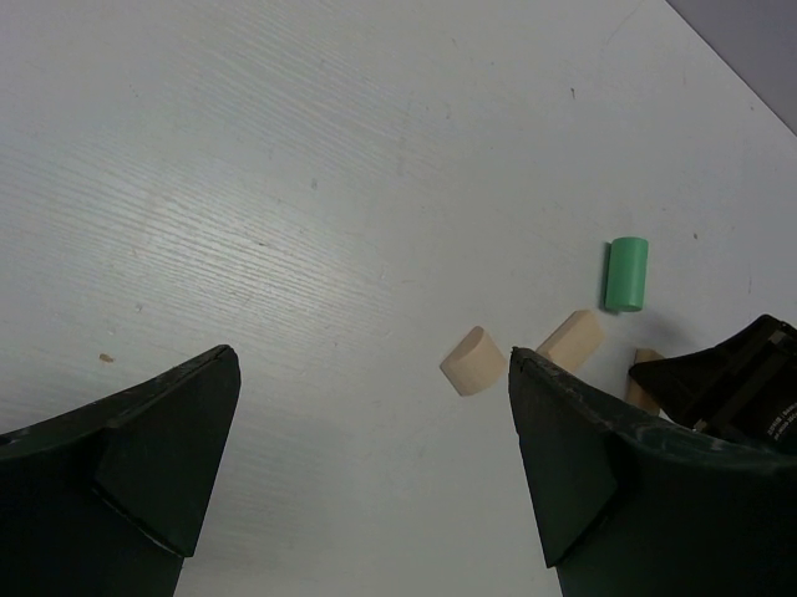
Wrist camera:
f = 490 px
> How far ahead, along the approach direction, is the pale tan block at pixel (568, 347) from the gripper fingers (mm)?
134 millimetres
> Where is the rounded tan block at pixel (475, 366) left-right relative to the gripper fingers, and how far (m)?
right 0.063 metres
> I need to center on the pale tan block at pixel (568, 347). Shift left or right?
right
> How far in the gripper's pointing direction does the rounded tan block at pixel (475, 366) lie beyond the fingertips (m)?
0.096 metres
